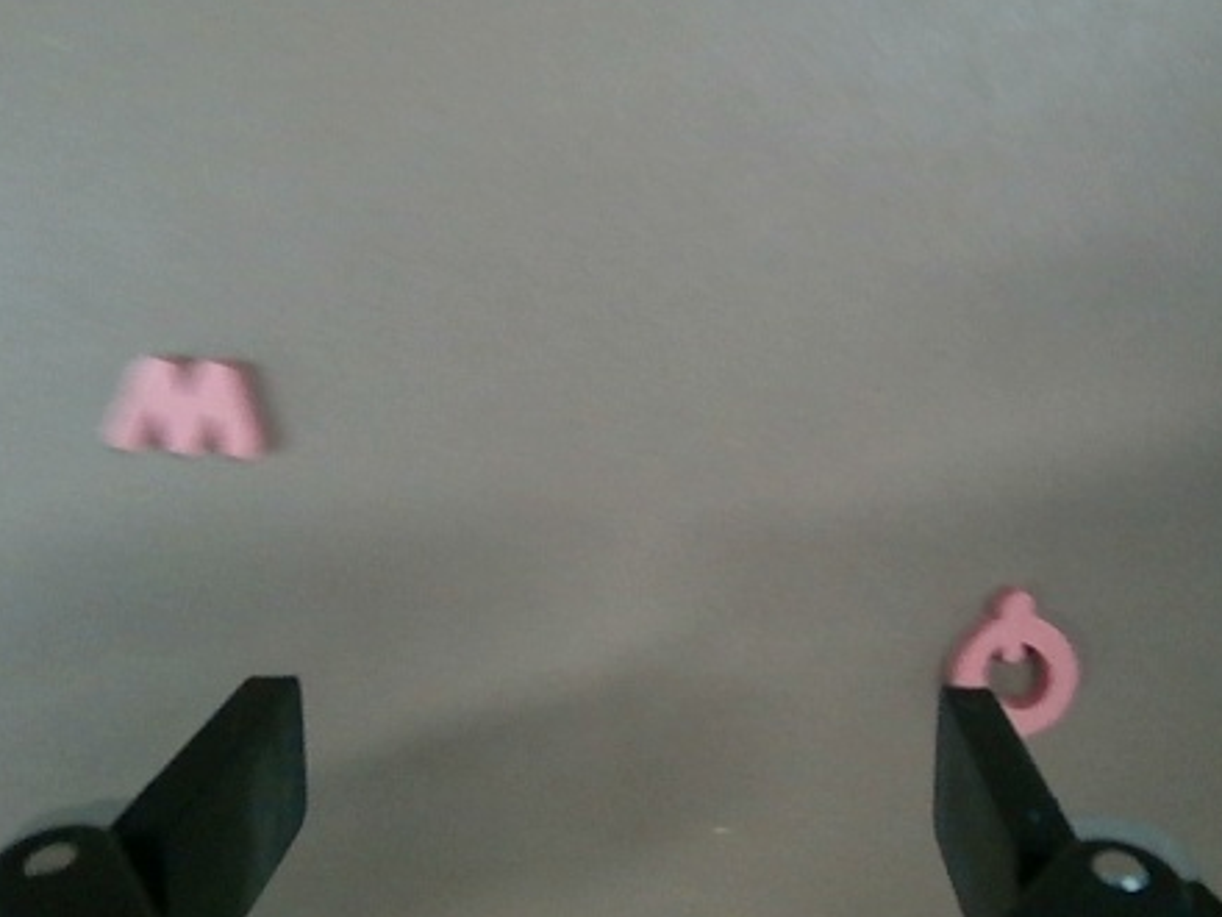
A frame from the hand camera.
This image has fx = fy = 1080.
the pink letter at (190, 404) max extent ... 1.4 in
the pink letter at (190, 404) width, estimated ... 0.9 in
depth to the pink letter at (190, 404) ... 10.3 in
